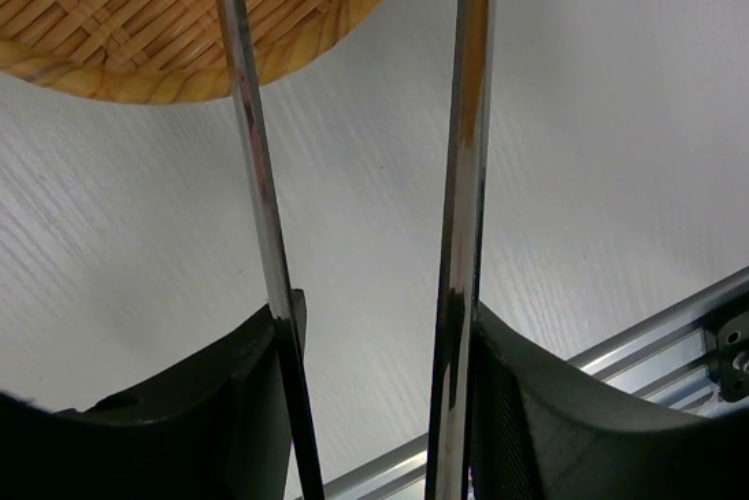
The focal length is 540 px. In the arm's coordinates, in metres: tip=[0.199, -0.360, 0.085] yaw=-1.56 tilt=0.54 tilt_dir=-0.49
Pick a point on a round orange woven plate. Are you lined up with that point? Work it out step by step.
Round orange woven plate: at (82, 0)
Going straight down, the gripper lands at: (328, 214)
Gap right in the picture ≈ -0.070 m
Gap up in the picture ≈ 0.079 m
Picture right, in the arm's axes = (cos(yaw), sin(yaw)) = (cos(-1.56), sin(-1.56)) = (0.011, -1.000)
Picture up, in the arm's axes = (-sin(yaw), cos(yaw)) = (1.000, 0.011)
Move = gap right · picture right + gap up · picture up = -0.070 · (0.011, -1.000) + 0.079 · (1.000, 0.011) = (0.078, 0.071) m
Target = tip + move = (0.199, -0.360) + (0.078, 0.071) = (0.277, -0.289) m
Distance to move = √(0.078² + 0.071²) = 0.105 m
Lined up (within 0.02 m)? 0.105 ≥ 0.02, so no
